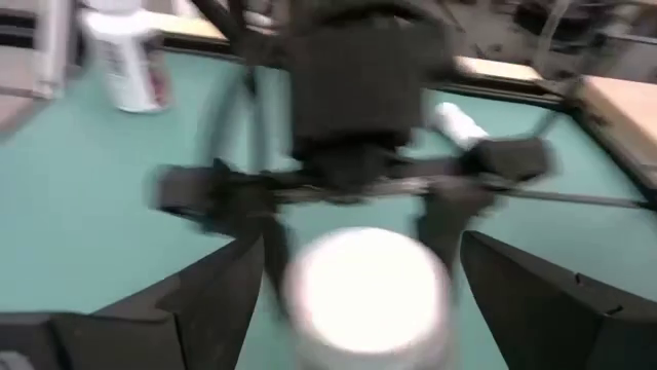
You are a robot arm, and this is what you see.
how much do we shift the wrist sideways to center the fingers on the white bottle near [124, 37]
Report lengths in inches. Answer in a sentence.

With respect to the gripper tips, the lateral displacement of the white bottle near [124, 37] is 8.3in to the left.

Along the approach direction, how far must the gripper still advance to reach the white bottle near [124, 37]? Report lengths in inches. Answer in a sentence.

Along the tool axis, the white bottle near [124, 37] sits beyond the tool tip by 10.2in.

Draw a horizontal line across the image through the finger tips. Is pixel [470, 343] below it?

Yes.

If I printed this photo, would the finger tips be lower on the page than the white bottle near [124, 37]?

Yes.

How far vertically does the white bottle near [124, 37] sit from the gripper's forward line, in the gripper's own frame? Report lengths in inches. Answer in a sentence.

In the tool frame, the up-or-down offset from the tool line to the white bottle near [124, 37] is 3.1in up.

